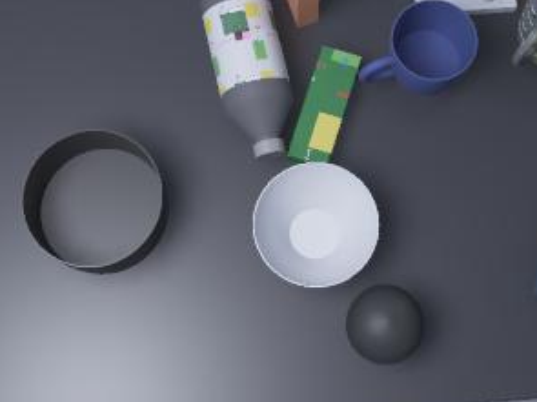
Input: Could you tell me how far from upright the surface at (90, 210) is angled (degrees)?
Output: 90
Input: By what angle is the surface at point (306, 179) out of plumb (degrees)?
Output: 29
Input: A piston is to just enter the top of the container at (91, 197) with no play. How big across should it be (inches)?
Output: 5
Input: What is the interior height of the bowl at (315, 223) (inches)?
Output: 2
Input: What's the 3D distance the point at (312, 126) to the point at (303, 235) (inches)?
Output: 4
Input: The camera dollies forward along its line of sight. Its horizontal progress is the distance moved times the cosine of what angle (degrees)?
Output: 79
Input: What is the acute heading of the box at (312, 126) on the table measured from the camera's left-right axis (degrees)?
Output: 72
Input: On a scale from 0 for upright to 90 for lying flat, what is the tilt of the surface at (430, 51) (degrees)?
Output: 90
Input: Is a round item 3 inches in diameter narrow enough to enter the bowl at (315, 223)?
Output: yes
